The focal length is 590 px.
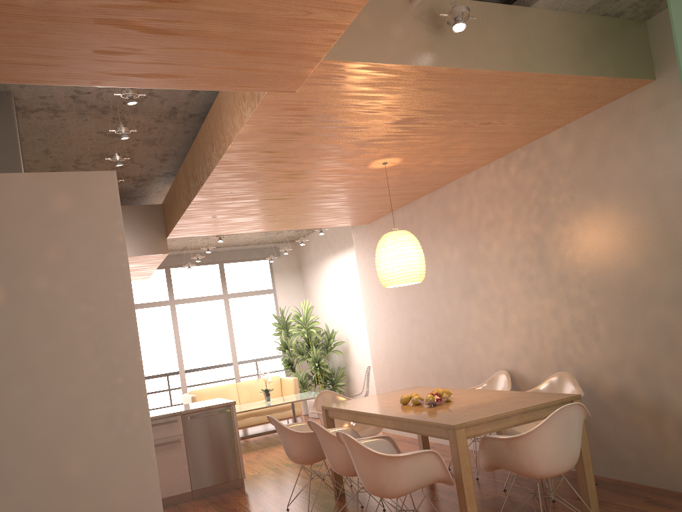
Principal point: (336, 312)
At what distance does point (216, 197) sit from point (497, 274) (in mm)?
2687

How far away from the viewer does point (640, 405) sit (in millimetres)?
4305

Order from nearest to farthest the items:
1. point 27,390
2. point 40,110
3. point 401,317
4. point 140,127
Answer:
point 27,390
point 40,110
point 140,127
point 401,317

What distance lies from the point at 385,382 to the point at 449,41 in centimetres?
521

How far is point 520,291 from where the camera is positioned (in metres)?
5.29

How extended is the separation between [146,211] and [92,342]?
15.0 feet

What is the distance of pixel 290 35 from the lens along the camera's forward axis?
89.3 inches

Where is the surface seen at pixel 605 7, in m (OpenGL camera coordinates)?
(1.66, 1.88, -3.63)

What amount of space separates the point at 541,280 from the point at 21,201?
13.3 ft

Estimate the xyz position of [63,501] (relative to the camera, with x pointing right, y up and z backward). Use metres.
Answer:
(-1.07, -0.74, -2.31)

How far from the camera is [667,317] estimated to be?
4.02m

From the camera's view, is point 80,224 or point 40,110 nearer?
point 80,224

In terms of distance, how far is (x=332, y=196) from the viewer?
230 inches

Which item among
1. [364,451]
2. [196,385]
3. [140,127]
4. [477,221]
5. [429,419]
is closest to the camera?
[364,451]

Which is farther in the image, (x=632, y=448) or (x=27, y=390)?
(x=632, y=448)

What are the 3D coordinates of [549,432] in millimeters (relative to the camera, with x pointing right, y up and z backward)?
(1224, -684, -3379)

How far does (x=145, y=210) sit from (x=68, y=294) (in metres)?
4.52

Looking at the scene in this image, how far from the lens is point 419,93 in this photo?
11.5 ft

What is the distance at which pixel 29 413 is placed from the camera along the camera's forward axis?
7.52 feet

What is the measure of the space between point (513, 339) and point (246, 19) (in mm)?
4094

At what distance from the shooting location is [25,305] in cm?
232

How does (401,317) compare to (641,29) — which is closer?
(641,29)

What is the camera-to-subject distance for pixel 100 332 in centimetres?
242
